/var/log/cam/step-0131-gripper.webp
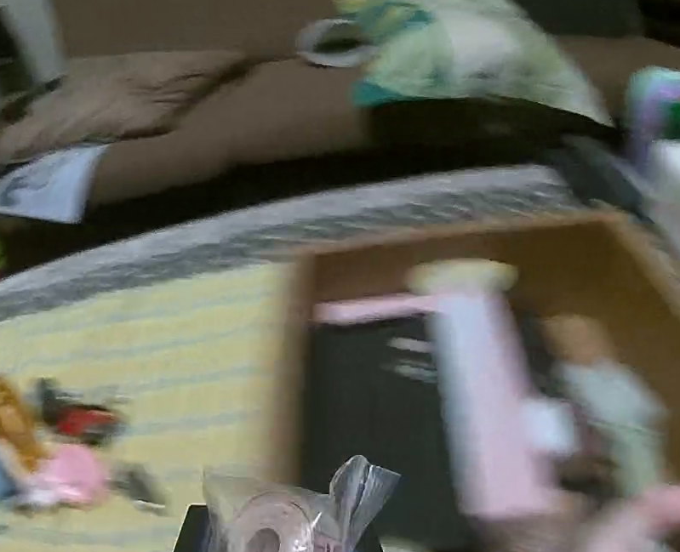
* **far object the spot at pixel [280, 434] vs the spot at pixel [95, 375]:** The spot at pixel [95, 375]
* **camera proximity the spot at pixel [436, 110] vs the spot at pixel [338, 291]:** The spot at pixel [338, 291]
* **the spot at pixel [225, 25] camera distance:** 137.6 cm
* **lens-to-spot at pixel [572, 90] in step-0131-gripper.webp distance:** 87.8 cm
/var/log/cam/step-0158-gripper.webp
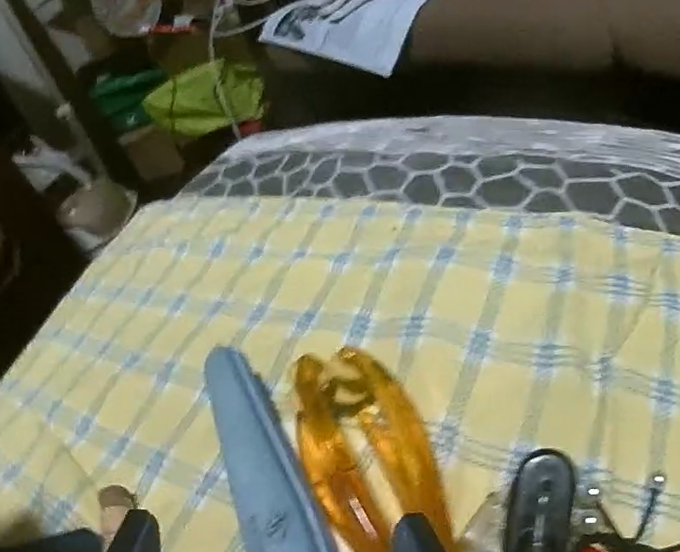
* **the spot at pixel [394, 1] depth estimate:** 76.8 cm
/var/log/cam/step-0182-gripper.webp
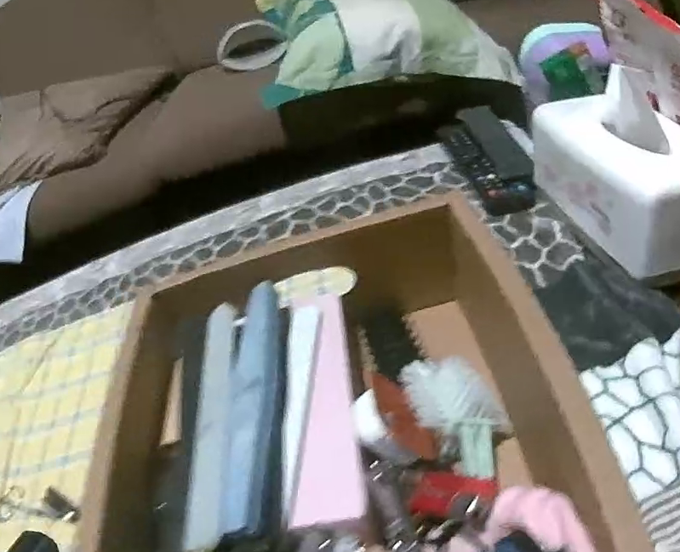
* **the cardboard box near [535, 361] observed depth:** 22.0 cm
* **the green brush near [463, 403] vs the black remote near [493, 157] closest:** The green brush
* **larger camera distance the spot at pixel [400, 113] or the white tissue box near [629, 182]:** The spot at pixel [400, 113]
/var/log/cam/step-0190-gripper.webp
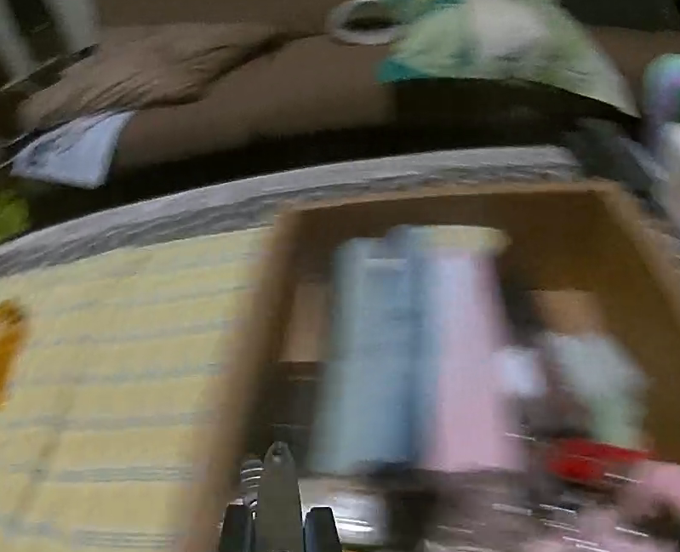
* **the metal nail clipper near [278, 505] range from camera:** 11.5 cm
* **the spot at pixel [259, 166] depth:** 106.5 cm
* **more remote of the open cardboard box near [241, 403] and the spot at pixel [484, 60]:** The spot at pixel [484, 60]
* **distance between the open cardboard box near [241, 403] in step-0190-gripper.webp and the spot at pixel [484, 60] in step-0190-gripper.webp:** 84.8 cm
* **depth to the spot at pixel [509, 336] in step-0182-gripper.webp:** 25.7 cm
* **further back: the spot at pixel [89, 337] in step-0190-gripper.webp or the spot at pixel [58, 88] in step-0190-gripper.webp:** The spot at pixel [58, 88] in step-0190-gripper.webp
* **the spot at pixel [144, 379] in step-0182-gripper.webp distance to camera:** 29.3 cm
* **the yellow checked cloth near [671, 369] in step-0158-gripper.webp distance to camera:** 17.7 cm
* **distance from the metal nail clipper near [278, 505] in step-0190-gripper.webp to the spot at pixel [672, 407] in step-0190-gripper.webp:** 21.4 cm
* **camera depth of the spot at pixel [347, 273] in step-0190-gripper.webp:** 31.8 cm
